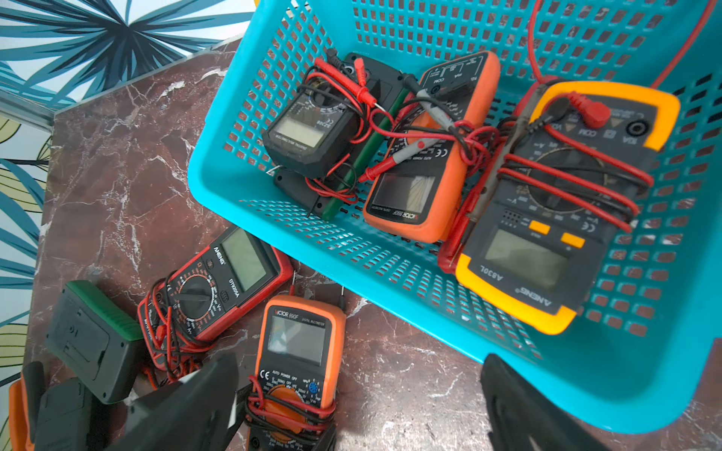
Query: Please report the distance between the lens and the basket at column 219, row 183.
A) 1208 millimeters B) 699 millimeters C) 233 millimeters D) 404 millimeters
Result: C
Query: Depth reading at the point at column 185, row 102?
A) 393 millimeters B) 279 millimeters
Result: A
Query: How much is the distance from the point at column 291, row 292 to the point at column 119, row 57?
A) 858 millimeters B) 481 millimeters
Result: B
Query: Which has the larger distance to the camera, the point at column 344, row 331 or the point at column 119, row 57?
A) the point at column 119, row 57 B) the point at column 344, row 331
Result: A
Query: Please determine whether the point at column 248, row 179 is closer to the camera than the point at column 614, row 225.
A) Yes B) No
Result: B
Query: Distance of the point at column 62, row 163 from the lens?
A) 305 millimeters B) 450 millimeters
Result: B
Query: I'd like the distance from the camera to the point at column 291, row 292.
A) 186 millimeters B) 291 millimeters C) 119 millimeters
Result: B
